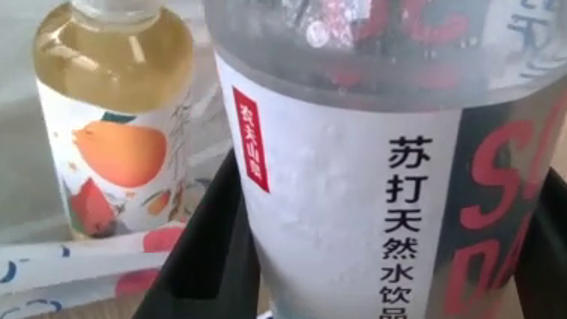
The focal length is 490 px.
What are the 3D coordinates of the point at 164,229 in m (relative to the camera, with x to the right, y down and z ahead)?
(-0.058, 0.035, 0.248)

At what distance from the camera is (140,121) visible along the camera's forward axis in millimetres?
226

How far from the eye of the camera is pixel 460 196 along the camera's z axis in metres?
0.068

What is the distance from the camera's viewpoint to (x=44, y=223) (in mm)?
316

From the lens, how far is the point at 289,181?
72mm

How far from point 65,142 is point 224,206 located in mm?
173

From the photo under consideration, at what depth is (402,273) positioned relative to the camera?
0.257 ft

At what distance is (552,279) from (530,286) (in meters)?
0.013

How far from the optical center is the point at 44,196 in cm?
32.9

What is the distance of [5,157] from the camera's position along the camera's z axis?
34.2 centimetres

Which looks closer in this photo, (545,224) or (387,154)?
(387,154)

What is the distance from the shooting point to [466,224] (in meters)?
0.072

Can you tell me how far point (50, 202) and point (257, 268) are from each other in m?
0.268

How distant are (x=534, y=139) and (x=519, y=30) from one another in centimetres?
1.6

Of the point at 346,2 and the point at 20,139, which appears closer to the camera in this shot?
the point at 346,2

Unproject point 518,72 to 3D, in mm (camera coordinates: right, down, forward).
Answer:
(29, -11, 59)

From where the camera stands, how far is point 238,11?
6.8 cm

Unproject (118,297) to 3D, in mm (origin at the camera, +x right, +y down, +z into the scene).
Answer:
(-95, 80, 294)

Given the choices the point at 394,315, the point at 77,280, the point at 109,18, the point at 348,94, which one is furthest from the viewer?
the point at 77,280

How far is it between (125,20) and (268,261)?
0.476ft

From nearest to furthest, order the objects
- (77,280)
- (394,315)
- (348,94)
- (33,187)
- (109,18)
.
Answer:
(348,94) → (394,315) → (109,18) → (77,280) → (33,187)

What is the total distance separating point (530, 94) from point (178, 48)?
0.617ft

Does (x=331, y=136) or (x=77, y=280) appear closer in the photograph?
(x=331, y=136)
